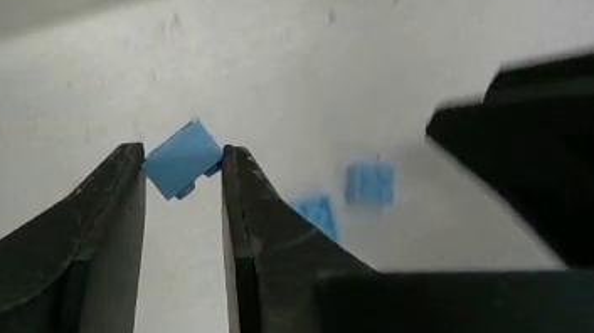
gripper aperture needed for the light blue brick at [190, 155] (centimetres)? I'd say 1.1 centimetres.
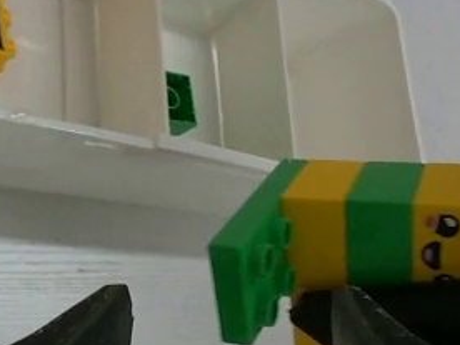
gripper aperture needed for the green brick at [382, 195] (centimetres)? I'd say 1.8 centimetres.
